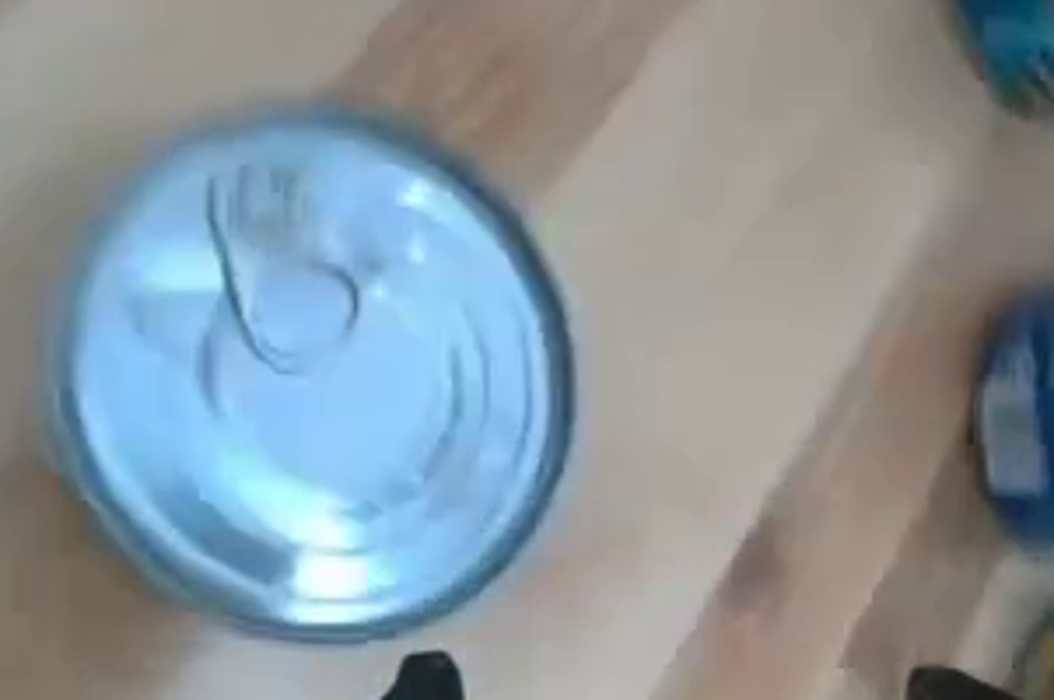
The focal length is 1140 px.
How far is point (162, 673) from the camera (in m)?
0.195
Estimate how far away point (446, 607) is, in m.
0.188
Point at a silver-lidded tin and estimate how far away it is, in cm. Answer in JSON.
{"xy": [316, 372], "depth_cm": 17.7}
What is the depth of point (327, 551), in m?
0.176
